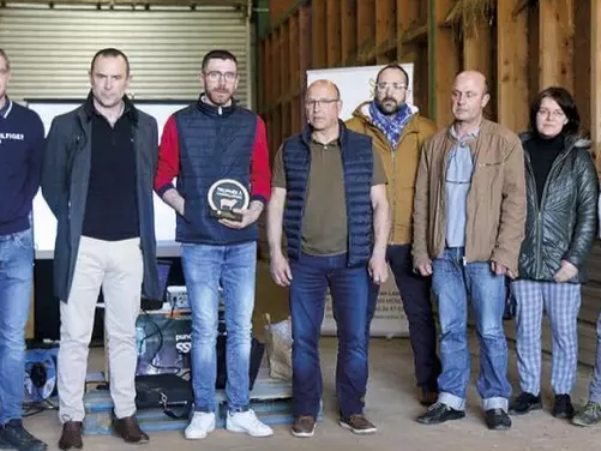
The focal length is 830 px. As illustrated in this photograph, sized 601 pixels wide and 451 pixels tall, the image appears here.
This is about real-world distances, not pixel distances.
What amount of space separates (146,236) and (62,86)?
1046 cm

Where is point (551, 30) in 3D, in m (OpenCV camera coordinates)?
(1.51, -1.18, 5.14)

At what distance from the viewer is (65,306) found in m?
3.45

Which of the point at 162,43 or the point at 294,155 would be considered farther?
the point at 162,43

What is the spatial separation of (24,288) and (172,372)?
3.19 feet

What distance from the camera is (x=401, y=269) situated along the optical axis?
407 cm

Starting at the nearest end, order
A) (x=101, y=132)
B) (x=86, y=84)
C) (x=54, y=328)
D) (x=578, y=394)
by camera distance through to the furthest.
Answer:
(x=101, y=132) → (x=578, y=394) → (x=54, y=328) → (x=86, y=84)

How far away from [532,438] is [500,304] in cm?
61

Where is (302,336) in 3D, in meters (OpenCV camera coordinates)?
(0.01, 0.50, 3.73)

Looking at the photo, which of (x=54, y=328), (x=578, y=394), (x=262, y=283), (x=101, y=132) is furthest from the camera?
(x=262, y=283)

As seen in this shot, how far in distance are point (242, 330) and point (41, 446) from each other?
0.99 m

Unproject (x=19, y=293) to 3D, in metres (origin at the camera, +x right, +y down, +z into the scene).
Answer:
(-1.17, 0.28, 3.41)

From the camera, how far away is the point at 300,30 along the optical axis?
10657 millimetres

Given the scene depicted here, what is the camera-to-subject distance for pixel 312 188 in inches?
144

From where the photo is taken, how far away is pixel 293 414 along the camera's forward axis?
3858mm

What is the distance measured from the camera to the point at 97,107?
137 inches

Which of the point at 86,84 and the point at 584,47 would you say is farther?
the point at 86,84

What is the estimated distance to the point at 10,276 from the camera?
3.37 metres

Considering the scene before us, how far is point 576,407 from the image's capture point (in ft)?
13.6

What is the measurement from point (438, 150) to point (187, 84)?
10.1 m

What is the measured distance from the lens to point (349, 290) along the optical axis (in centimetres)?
371

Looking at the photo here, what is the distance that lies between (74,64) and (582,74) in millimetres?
9817

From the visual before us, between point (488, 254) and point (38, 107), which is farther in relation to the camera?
point (38, 107)
